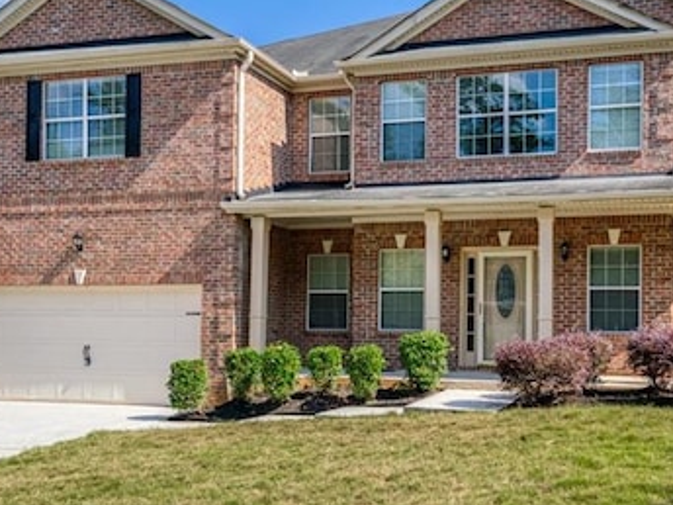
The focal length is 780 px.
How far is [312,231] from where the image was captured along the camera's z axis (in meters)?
15.7

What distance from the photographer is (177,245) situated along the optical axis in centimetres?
1418

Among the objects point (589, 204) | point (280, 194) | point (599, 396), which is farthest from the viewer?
point (280, 194)

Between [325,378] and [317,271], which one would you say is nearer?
[325,378]

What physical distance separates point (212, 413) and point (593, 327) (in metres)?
6.60

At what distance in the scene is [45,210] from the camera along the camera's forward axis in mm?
14958

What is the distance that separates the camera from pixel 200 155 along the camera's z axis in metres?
14.1

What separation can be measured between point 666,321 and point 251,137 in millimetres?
8037

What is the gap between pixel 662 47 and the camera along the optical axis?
42.1 feet

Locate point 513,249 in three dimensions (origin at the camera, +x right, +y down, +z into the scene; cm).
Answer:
(321, -5, 1393)

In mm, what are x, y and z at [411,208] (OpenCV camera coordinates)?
(1266, -732, 12978)

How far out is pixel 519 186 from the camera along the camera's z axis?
12730 mm

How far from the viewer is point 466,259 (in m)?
14.3

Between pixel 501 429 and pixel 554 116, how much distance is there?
6872 mm

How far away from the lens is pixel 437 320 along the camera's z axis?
1279cm

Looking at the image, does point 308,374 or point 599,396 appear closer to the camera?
point 599,396

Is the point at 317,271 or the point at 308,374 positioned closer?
the point at 308,374

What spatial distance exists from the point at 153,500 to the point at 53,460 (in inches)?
99.2

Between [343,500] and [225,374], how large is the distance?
24.2ft

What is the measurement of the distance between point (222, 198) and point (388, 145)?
3.20m

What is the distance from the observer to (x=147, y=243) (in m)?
14.3

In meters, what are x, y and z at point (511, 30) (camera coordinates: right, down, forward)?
(3.11, -3.93, 13.77)

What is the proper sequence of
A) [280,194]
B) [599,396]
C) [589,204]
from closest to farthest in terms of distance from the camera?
[599,396] → [589,204] → [280,194]
